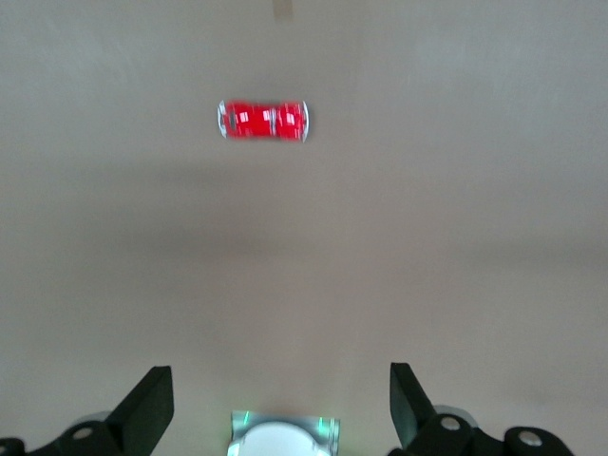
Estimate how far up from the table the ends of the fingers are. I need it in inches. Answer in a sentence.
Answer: The tips are 14.5 inches up.
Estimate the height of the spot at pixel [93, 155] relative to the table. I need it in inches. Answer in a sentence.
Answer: Its height is 0.0 inches.
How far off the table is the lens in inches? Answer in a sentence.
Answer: The camera is at 19.7 inches.
